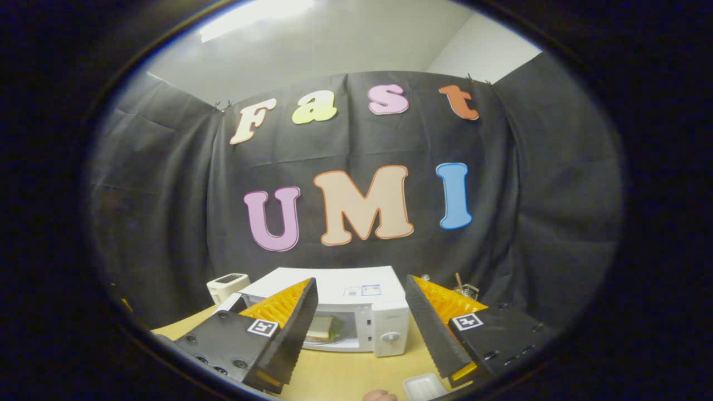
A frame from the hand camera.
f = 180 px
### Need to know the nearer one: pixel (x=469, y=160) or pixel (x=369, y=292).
pixel (x=369, y=292)

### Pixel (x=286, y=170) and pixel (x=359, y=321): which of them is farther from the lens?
pixel (x=286, y=170)

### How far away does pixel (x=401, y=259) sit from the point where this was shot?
63.6 centimetres

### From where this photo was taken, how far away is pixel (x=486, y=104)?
63.1 centimetres

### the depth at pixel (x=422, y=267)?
63.4 centimetres

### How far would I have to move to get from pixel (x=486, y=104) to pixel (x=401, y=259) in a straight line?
102.0 centimetres

